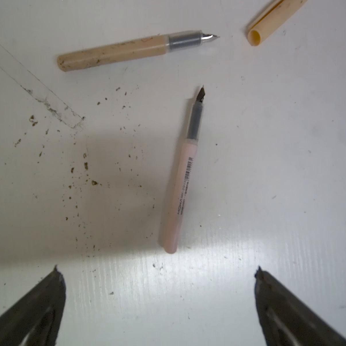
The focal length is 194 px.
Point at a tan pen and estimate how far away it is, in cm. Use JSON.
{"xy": [123, 50], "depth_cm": 14.5}
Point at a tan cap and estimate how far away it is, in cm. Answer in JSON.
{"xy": [273, 21], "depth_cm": 15.4}
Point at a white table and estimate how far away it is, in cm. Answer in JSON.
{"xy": [303, 179], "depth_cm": 16.6}
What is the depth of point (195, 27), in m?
0.157
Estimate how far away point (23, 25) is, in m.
0.144
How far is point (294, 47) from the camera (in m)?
0.165
